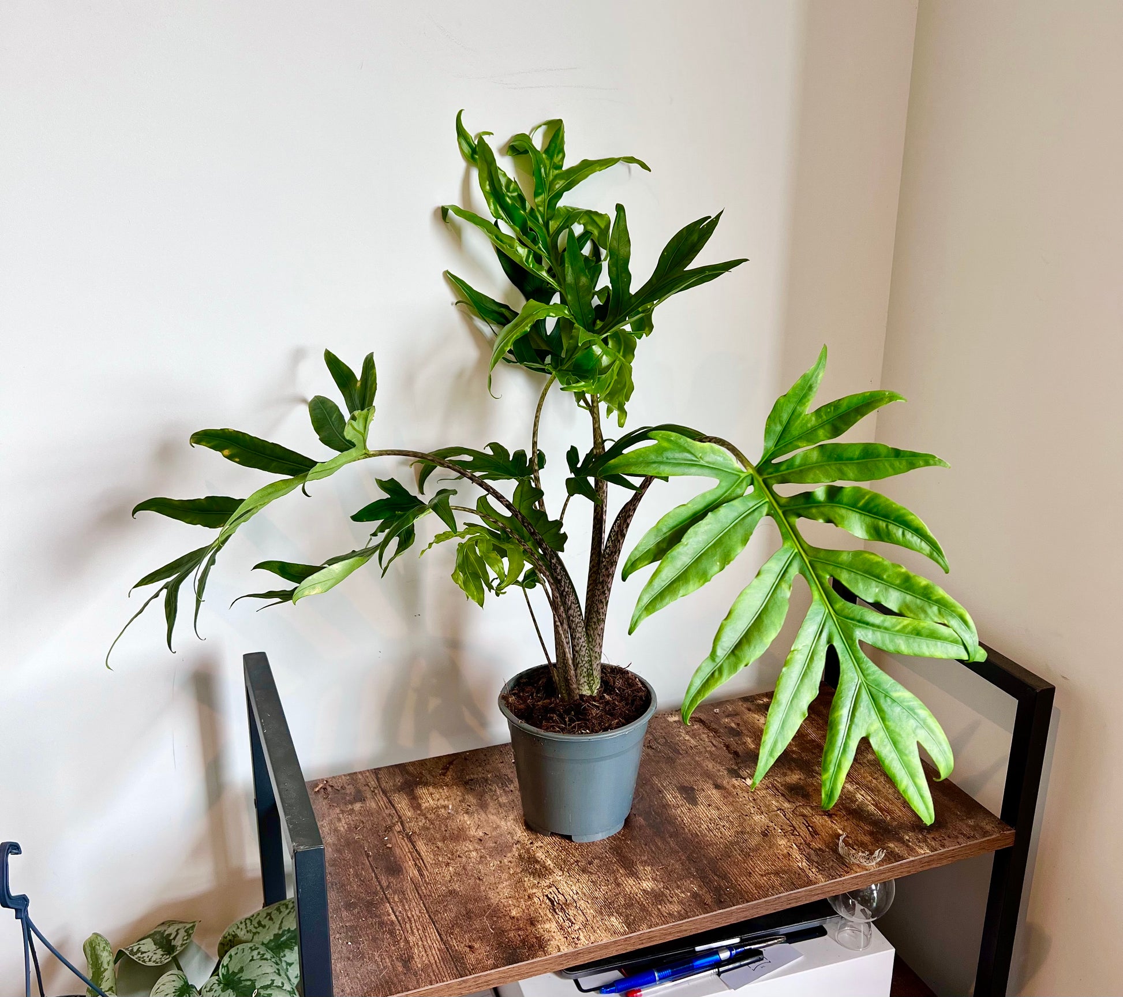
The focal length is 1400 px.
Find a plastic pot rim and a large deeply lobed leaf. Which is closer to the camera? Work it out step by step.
Plastic pot rim: at (575, 736), depth ≈ 117.8 cm
Large deeply lobed leaf: at (819, 567), depth ≈ 105.0 cm
Depths: 105.0 < 117.8
Answer: large deeply lobed leaf
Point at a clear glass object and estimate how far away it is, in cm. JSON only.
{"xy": [861, 913], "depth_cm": 128.4}
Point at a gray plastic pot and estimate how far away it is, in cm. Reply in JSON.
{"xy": [577, 773], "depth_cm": 119.7}
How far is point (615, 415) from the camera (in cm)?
139.0
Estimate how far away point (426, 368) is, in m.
1.31
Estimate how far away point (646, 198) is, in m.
1.34
